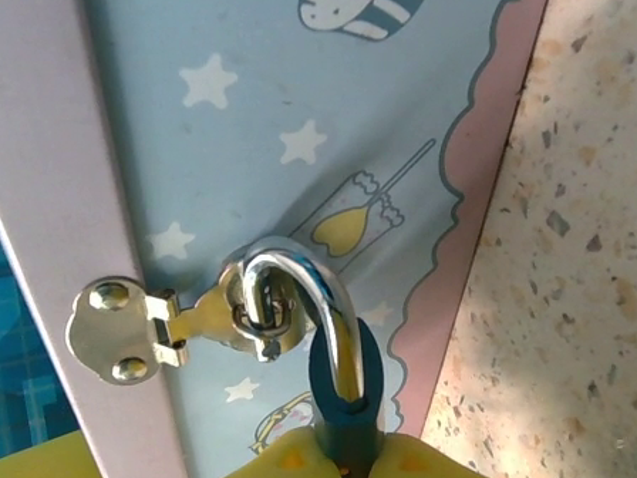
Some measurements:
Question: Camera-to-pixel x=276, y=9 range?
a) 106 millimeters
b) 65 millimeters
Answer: b

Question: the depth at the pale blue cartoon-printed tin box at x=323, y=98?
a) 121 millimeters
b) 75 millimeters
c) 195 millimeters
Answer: b

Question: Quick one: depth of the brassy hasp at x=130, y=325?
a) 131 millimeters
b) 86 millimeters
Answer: b

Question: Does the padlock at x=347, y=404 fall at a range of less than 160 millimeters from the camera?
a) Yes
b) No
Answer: a

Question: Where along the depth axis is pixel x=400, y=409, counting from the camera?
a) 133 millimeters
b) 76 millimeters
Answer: a

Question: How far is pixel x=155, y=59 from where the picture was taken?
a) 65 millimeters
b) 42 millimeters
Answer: a

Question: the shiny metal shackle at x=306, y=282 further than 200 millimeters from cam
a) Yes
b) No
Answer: b

